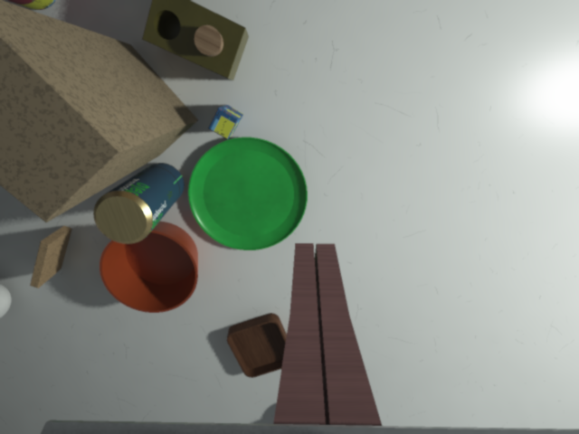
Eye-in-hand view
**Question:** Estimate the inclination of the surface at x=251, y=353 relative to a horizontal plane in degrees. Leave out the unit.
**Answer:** 0

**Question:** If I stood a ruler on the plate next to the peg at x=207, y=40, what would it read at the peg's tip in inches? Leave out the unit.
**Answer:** 0.6

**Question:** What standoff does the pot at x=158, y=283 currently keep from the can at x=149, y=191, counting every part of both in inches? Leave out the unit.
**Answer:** 0.7

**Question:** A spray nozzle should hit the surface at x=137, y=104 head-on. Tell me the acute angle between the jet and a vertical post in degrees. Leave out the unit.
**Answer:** 90

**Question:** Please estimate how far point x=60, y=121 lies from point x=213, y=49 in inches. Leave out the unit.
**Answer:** 7.0

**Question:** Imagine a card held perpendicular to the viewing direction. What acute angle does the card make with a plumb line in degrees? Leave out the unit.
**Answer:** 69

